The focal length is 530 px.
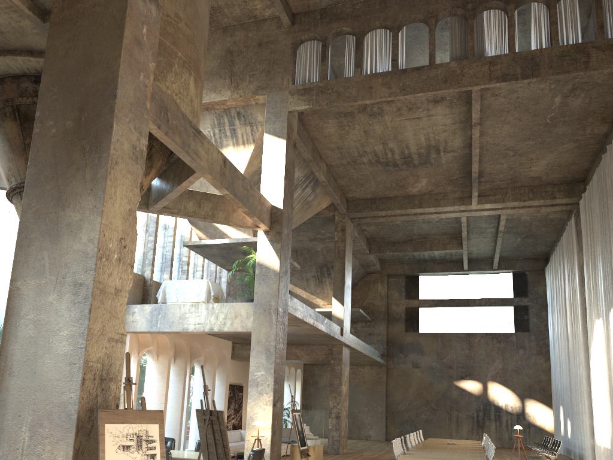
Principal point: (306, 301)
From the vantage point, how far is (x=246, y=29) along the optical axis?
45.7 feet

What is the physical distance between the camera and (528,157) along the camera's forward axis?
16098mm

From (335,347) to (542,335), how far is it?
41.2ft

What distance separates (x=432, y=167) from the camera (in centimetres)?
1704

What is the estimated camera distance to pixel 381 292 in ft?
93.0

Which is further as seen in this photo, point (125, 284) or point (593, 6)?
point (593, 6)

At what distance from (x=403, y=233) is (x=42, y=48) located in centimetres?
1810

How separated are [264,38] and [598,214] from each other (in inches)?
410

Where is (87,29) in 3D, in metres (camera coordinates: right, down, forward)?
(-2.53, -3.13, 6.06)

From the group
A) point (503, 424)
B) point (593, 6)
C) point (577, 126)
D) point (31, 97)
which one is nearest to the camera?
point (31, 97)

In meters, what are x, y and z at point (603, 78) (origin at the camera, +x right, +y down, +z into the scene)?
(6.89, -5.17, 12.20)

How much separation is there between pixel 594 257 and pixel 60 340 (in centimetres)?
1531

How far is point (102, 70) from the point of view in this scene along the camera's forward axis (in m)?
5.86

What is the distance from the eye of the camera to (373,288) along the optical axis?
2853 centimetres

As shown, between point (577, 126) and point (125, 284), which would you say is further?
point (577, 126)

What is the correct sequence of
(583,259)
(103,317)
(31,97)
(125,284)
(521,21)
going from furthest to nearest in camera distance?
1. (583,259)
2. (521,21)
3. (31,97)
4. (125,284)
5. (103,317)

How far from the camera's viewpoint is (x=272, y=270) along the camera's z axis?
40.5 feet

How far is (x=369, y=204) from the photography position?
1976 centimetres

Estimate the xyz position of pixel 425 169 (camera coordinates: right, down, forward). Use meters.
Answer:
(3.89, -4.30, 17.24)

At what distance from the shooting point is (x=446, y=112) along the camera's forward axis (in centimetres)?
1386

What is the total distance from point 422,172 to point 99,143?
1352cm

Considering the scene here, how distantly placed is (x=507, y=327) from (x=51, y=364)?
53.2 meters

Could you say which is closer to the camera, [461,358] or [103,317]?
[103,317]
